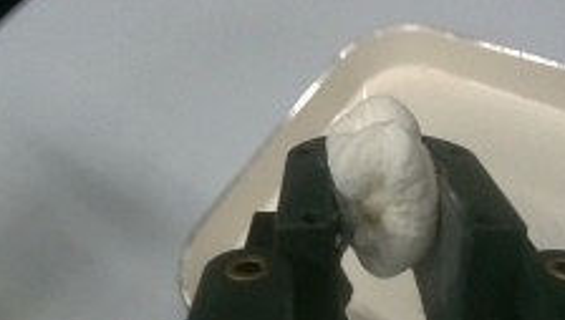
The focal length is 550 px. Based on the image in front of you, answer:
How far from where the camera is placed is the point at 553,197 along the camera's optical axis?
185mm

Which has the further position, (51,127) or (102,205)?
(51,127)

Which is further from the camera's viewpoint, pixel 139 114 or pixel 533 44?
pixel 139 114

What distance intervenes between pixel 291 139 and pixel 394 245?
154mm

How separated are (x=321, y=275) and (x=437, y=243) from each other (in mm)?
21

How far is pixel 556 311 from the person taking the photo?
0.061 m

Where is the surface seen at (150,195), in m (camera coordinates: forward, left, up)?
(0.270, 0.063, -0.017)

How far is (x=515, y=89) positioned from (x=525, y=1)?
56 mm

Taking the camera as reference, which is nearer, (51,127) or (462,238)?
(462,238)

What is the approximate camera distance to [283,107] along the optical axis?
0.874 ft

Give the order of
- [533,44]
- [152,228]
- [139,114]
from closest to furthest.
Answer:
[533,44] → [152,228] → [139,114]

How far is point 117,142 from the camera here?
0.302m

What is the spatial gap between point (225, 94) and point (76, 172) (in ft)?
0.299

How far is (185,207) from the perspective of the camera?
256 millimetres

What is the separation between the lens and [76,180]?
298 millimetres

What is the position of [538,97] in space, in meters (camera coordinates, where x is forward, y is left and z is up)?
(0.206, -0.100, 0.025)

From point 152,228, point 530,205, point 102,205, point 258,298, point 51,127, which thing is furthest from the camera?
point 51,127

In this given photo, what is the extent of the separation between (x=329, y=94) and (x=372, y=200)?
16.3cm

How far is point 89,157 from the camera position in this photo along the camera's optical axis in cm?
30.5

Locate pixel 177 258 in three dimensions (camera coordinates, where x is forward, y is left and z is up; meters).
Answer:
(0.241, 0.045, -0.042)

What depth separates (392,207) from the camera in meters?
0.081

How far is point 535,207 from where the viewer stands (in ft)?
0.609
